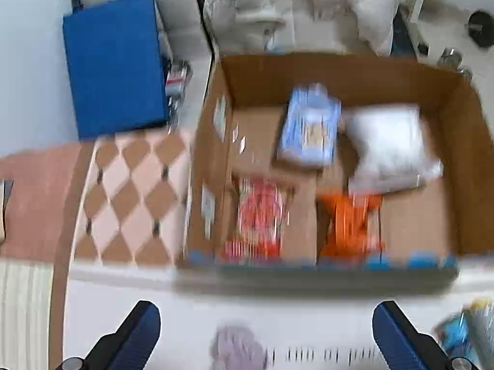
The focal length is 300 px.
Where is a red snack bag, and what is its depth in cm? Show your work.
Pixel: (261, 196)
Edges: (237, 217), (281, 222)
Apparent size = √((281 − 237)² + (222 − 217)²) = 44 px
Real size ≈ 4.7 cm
Distance from the camera = focal length × real size / apparent size = 300 × 4.7 / 44 = 32.0 cm
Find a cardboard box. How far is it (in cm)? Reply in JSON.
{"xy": [438, 222], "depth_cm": 33.7}
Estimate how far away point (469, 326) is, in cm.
29.6
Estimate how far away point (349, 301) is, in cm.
32.1
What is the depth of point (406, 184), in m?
0.320
